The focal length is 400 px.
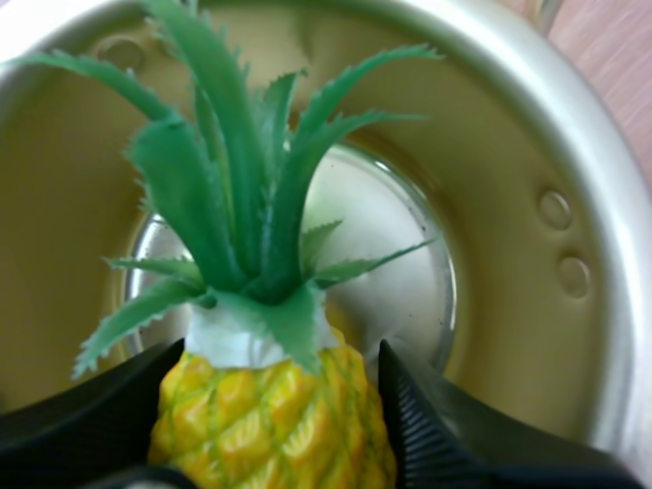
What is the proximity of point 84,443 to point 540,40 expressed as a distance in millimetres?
113

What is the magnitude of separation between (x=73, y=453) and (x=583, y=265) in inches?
4.14

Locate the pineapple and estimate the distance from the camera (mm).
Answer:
[275, 418], 73 mm

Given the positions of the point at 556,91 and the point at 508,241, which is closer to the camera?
the point at 556,91

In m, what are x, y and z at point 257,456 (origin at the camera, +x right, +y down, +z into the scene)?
(-0.013, 0.038, 0.071)

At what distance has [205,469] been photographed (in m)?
0.072

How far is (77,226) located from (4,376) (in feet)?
0.147

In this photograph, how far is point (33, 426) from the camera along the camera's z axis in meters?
0.065

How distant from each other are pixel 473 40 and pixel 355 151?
7.1 cm

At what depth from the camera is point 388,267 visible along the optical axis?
145 millimetres

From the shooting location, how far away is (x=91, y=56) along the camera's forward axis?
8.5cm

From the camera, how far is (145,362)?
94 millimetres

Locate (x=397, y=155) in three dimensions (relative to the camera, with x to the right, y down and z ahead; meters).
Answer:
(0.024, -0.032, 0.136)

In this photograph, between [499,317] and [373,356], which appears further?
[373,356]

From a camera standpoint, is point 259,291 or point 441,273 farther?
point 441,273

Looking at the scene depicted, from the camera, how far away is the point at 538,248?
9.7 centimetres

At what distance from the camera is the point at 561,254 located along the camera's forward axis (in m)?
0.089

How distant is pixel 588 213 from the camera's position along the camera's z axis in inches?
3.02
